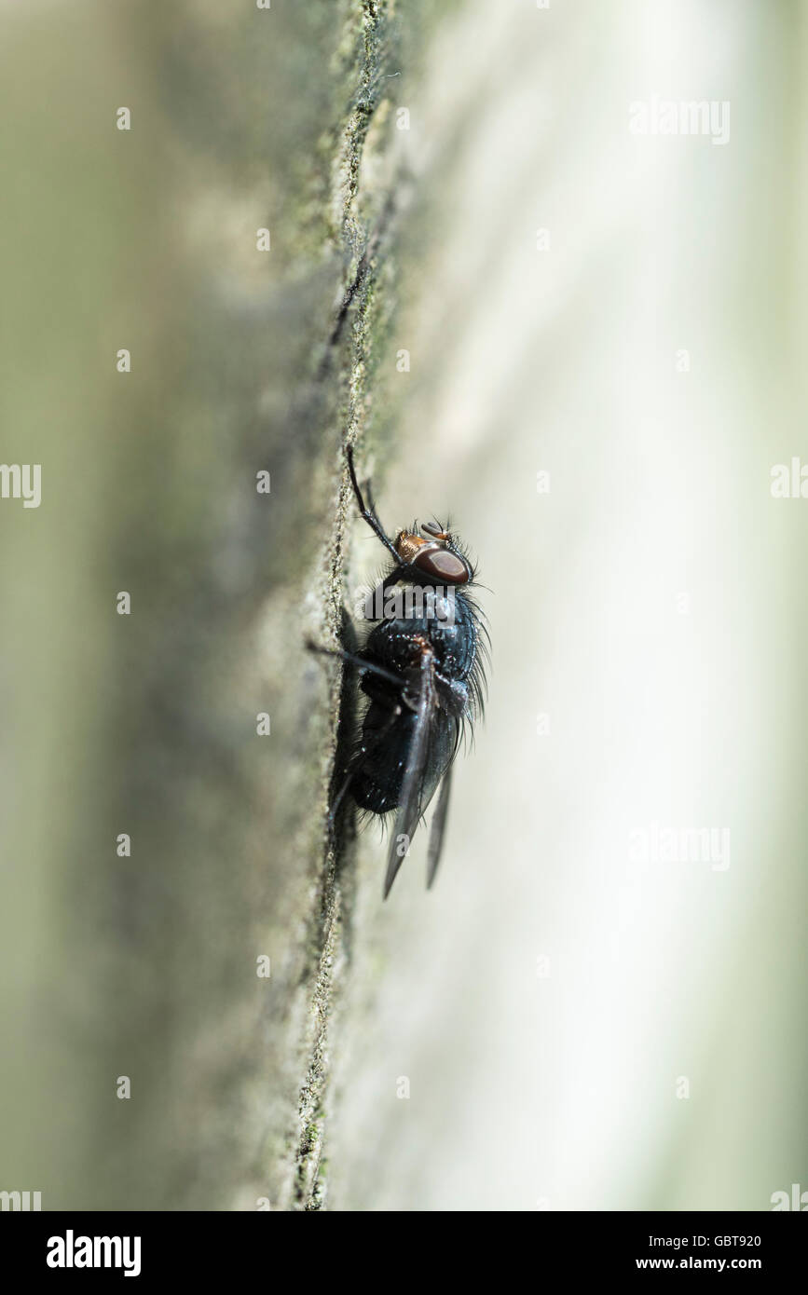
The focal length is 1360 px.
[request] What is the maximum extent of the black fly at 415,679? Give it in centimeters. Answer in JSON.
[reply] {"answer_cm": 1.1}
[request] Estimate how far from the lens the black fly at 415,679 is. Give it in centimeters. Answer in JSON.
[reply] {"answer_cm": 4.1}
